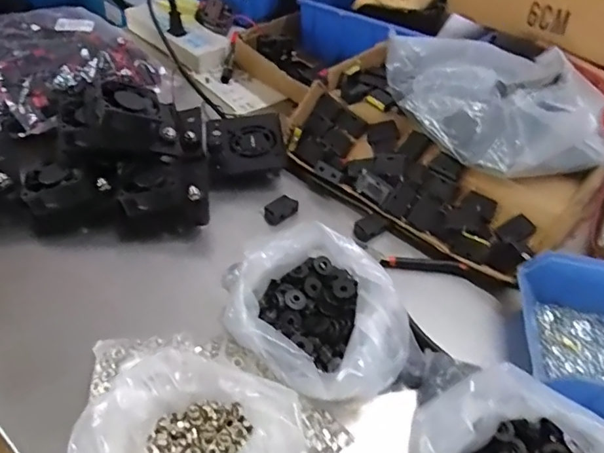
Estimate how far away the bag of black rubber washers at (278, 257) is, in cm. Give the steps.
Opposite edges: (249, 253), (394, 382)
Actual size ~ 15.3 cm
Size in the image = sqrt((394 - 249)**2 + (382 - 253)**2) = 194 px
Focal length ~ 500 px
Distance = focal length * actual size / size in the image = 500 * 15.3 / 194 = 39.4 cm
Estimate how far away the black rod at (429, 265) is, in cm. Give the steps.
Opposite edges: (379, 260), (468, 268)
Actual size ~ 8.8 cm
Size in the image = sqrt((468 - 379)**2 + (268 - 260)**2) = 89 px
Distance = focal length * actual size / size in the image = 500 * 8.8 / 89 = 49.4 cm
